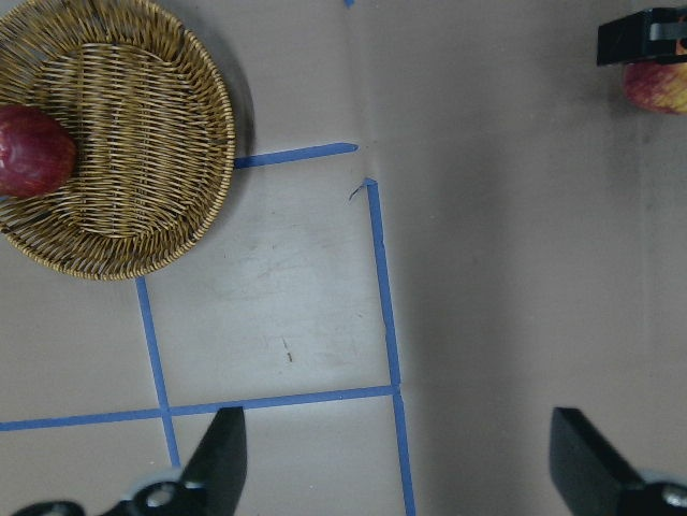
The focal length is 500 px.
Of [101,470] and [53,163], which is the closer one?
[53,163]

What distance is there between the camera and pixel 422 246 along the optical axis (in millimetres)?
461

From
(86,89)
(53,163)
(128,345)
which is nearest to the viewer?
(53,163)

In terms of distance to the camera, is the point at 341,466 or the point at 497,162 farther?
the point at 341,466

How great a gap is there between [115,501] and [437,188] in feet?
1.53

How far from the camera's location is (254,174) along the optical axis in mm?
460

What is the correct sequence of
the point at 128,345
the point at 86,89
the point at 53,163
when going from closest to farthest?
1. the point at 53,163
2. the point at 86,89
3. the point at 128,345

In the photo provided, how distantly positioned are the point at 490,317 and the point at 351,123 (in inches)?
8.63

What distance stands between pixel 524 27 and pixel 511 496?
1.441ft

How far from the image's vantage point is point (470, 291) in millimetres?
466

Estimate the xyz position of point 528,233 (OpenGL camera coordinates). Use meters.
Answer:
(0.159, 0.021, -0.453)

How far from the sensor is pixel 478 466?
0.49 m

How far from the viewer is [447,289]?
0.47 metres

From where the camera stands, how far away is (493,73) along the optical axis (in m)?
0.43

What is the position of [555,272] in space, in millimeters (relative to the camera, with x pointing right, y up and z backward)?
(185, -14, -458)

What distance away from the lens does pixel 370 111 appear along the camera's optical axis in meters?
0.44

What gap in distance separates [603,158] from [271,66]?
0.30 m

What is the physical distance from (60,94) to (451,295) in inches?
15.68

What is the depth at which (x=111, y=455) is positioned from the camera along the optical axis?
0.52 m

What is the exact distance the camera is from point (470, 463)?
1.625 feet

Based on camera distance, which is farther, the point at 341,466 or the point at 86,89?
the point at 341,466

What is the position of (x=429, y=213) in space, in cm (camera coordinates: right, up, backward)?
(7.0, 4.0, -45.6)

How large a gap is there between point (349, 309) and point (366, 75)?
211mm
